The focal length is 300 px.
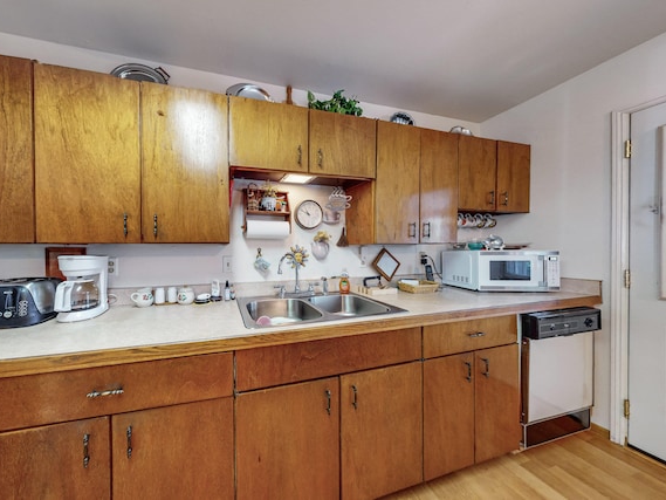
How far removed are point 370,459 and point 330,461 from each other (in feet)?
0.66

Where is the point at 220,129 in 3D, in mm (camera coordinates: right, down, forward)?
(-591, -635, 1606)

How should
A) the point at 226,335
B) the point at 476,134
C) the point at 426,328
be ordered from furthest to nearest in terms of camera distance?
the point at 476,134 → the point at 426,328 → the point at 226,335

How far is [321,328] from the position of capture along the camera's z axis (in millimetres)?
1308

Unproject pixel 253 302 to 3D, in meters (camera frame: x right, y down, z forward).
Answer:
(-0.48, 0.32, 1.83)

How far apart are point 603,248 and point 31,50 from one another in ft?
11.7

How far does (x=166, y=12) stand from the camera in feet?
4.85

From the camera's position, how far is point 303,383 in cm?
131

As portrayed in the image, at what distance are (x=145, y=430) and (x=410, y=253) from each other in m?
2.01

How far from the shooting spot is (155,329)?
1274mm

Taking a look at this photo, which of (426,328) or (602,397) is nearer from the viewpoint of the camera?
(426,328)

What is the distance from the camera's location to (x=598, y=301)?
6.30 feet

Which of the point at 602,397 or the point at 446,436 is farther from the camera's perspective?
the point at 602,397

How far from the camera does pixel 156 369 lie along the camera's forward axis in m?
1.12

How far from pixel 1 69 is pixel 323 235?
5.66 feet

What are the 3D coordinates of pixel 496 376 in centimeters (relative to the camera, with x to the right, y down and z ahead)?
(92, 71, 167)

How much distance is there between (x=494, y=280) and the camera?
206 centimetres

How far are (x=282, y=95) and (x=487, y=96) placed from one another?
155cm

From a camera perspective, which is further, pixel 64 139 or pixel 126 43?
pixel 126 43

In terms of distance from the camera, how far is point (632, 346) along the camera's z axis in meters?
1.79

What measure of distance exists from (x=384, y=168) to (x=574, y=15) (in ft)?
3.85

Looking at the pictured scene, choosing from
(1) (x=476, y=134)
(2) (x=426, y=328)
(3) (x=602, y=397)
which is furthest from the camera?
(1) (x=476, y=134)

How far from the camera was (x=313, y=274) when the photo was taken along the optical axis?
2179 mm
